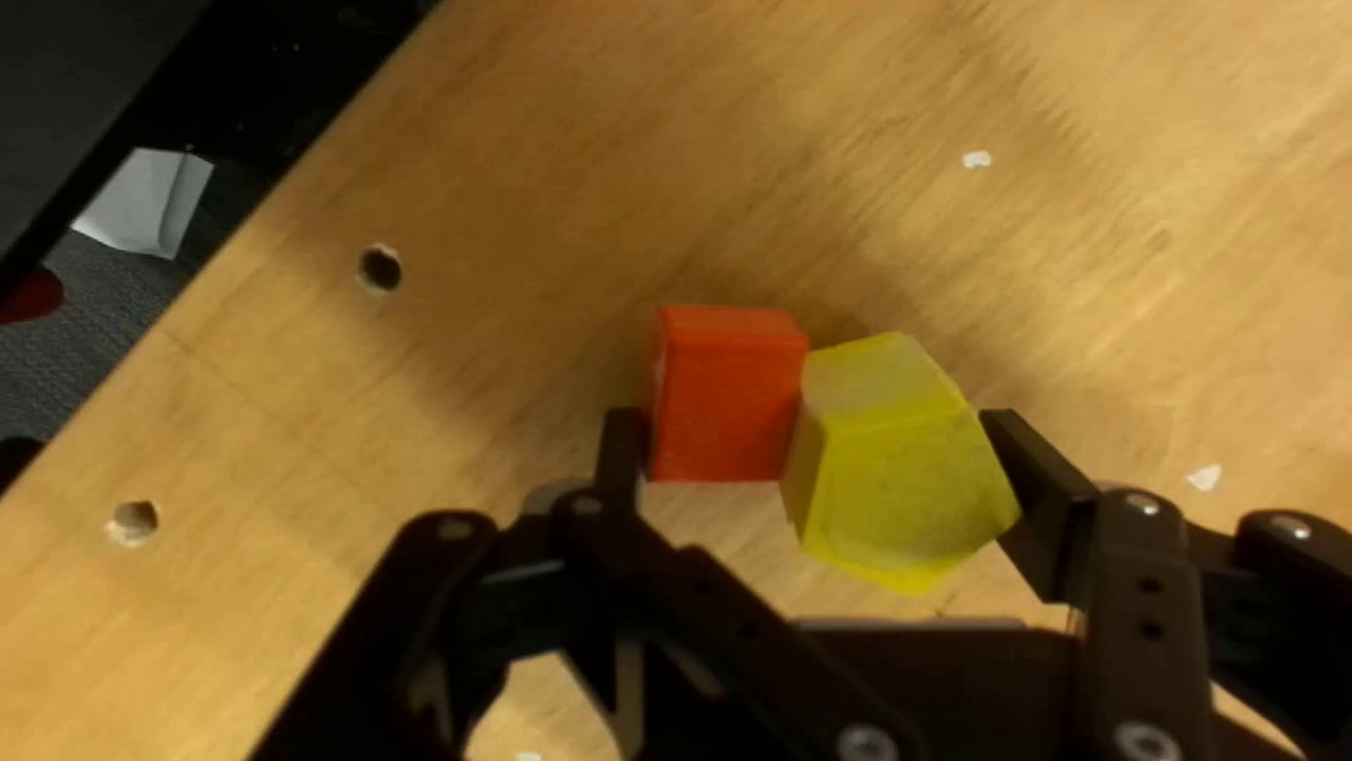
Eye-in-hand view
The yellow block near (898,466) is at a depth of 13.6 centimeters.
To grasp the red block near (728,406), the gripper must open about 2.8 centimeters.
The real-world distance between the red block near (728,406) and the yellow block near (898,466) is approximately 3.3 centimeters.
The distance between the lens and the red block near (728,406) is 14.7 centimeters.
